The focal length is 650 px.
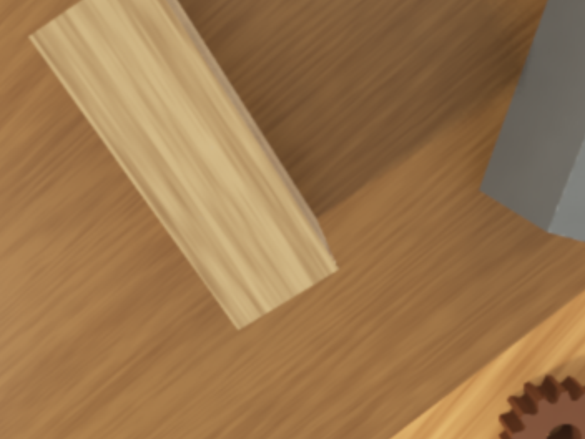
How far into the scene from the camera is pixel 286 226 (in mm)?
186

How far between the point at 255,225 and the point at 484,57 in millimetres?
110

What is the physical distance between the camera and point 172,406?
260mm

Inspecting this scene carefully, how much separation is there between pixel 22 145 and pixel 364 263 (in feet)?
0.436

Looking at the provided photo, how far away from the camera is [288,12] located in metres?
0.223

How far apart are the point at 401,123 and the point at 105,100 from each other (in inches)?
4.35

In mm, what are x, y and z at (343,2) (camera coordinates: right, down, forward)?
(17, -75, 224)

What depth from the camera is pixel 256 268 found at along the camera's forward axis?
7.41 inches

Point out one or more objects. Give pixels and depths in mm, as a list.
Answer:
- block (186, 142): 177 mm

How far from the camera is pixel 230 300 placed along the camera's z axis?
7.48 inches

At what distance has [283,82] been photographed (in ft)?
0.752

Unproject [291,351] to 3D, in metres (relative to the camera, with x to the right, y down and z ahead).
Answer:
(0.000, 0.053, 0.257)

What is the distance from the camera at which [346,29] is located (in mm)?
226

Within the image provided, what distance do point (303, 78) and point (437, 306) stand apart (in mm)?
104

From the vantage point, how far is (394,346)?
0.261 m
